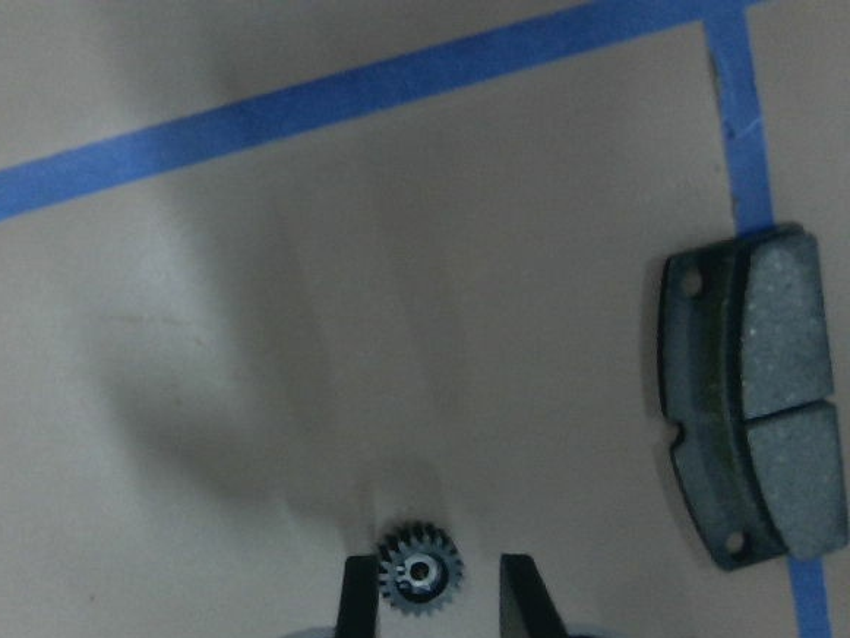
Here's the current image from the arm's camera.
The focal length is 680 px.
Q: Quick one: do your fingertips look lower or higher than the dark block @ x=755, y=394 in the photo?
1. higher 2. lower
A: 2. lower
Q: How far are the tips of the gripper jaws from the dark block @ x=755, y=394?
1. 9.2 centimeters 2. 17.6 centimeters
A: 1. 9.2 centimeters
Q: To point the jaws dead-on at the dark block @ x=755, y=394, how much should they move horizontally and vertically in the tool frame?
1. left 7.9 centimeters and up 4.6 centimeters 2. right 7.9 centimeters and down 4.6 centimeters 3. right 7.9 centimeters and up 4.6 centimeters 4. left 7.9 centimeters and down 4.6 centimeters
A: 3. right 7.9 centimeters and up 4.6 centimeters
